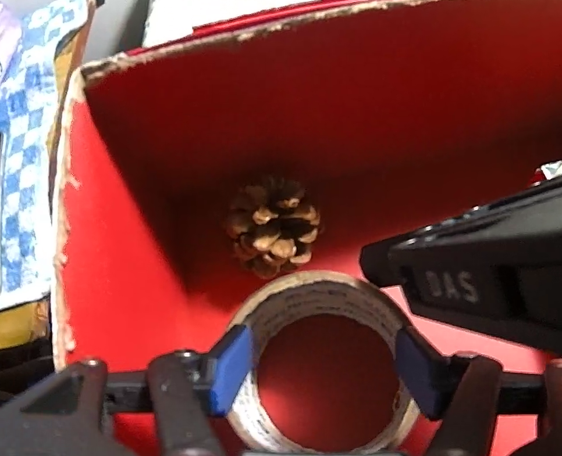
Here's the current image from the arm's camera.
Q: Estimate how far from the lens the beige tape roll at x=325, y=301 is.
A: The camera is 20.0 cm from the beige tape roll at x=325, y=301.
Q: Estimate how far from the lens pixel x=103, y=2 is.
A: The camera is 50.0 cm from pixel x=103, y=2.
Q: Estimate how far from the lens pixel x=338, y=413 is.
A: The camera is 20.9 cm from pixel x=338, y=413.
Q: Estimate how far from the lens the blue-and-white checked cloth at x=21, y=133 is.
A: The camera is 35.6 cm from the blue-and-white checked cloth at x=21, y=133.
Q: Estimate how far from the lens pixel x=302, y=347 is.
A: The camera is 22.6 cm from pixel x=302, y=347.
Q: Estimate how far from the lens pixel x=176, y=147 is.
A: The camera is 20.6 cm from pixel x=176, y=147.
